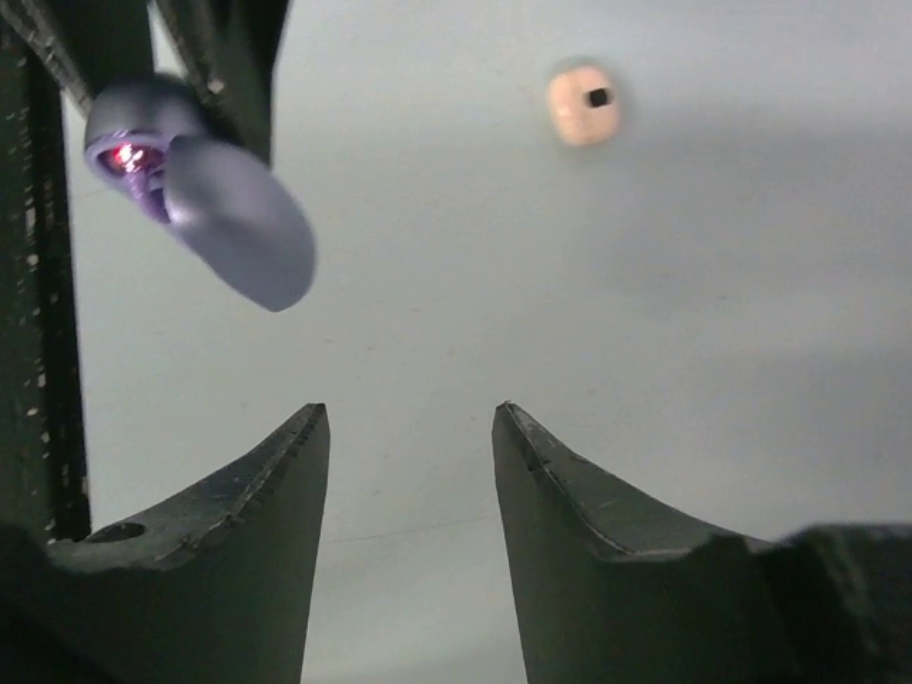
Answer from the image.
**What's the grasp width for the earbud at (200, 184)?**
24 millimetres.

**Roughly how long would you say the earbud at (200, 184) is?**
63 millimetres.

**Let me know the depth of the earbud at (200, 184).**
130 millimetres.

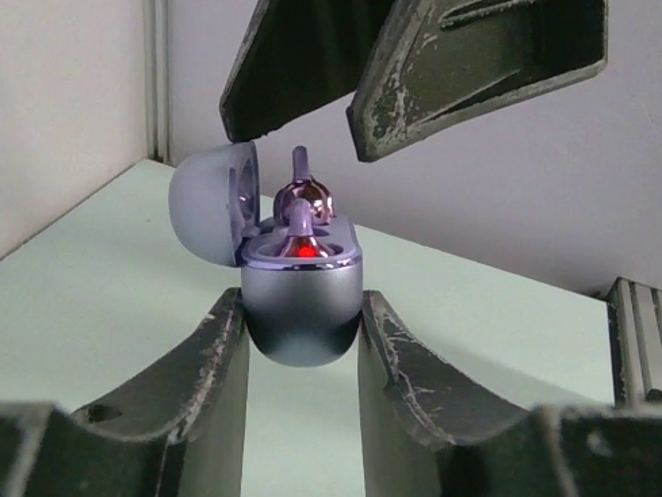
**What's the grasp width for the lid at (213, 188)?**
19 millimetres.

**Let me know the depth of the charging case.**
120 millimetres.

